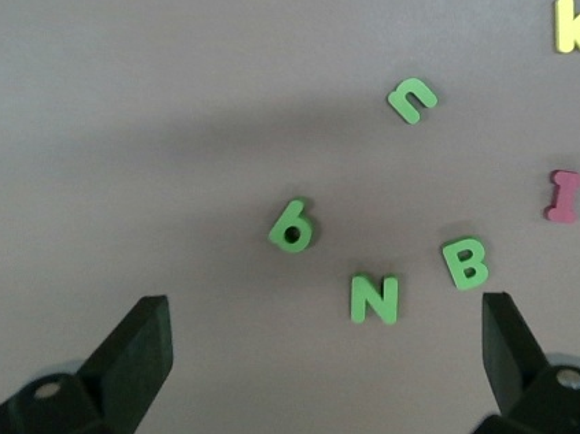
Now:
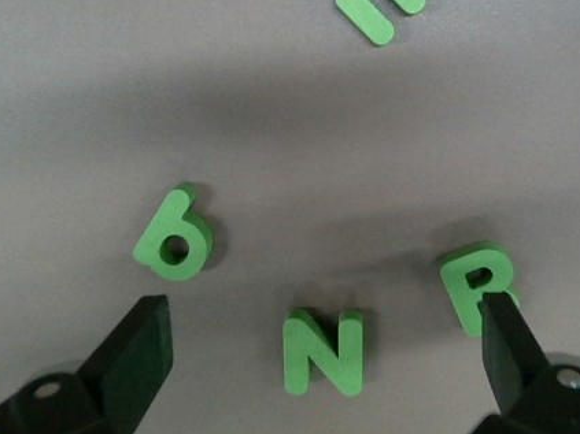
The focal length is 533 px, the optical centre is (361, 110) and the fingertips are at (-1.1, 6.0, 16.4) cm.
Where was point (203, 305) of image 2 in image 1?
[305, 269]
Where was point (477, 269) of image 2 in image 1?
[464, 250]
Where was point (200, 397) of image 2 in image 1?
[301, 324]
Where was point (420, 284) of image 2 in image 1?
[431, 258]
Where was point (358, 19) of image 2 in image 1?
[400, 110]
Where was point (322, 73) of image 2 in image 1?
[379, 138]
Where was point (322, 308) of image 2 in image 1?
[374, 272]
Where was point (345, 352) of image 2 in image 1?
[387, 298]
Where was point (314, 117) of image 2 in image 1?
[373, 162]
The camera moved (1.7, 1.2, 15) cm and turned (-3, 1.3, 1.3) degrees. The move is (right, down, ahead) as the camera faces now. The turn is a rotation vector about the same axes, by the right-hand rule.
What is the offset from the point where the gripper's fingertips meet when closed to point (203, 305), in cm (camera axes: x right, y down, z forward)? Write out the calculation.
In image 1: (305, 269)
Lens distortion: small
Corrected for the turn = (305, 269) rotated by (3, -1.3, -1.3) degrees = (297, 241)
Parallax in x = 297 − 203 = 94 px
Pixels from centre = 297 − 361 = -64 px
Depth = (focal length × move right − pixels from centre × move ahead) / parallax = (533 × 1.7 − (-64) × 15) / 94 = (906.1 − (-960)) / 94 = 1866.1 / 94 = 19.9 cm
Right of the camera ≈ -6.0 cm
Down from the camera ≈ 7.4 cm
From the fingertips = (right, down, depth) − fingertips = (-6.0, 7.4, 19.9) − (-1.1, 6.0, 16.4) = (-4.9, 1.4, 3.5) cm
Would the fingertips close on that exact spot? no
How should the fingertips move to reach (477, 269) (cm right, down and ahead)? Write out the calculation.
In image 1: (464, 250)
Lens distortion: small
Corrected for the turn = (464, 250) rotated by (3, -1.3, -1.3) degrees = (453, 218)
Parallax in y = 218 − 269 = -51 px
Pixels from centre = 218 − 110 = 108 px
Depth = (focal length × move down − pixels from centre × move ahead) / parallax = (533 × 1.2 − 108 × 15) / (-51) = (639.6 − 1620) / (-51) = -980.4 / (-51) = 19.2 cm
Right of the camera = (x − centre x) × depth / focal length = (477 − 361) × 19.2 / 533 = 4.2 cm
Down from the camera = (y − centre y) × depth / focal length = (269 − 110) × 19.2 / 533 = 5.7 cm
From the fingertips = (right, down, depth) − fingertips = (4.2, 5.7, 19.2) − (-1.1, 6.0, 16.4) = (5.3, -0.3, 2.8) cm
Would the fingertips close on that exact spot? no
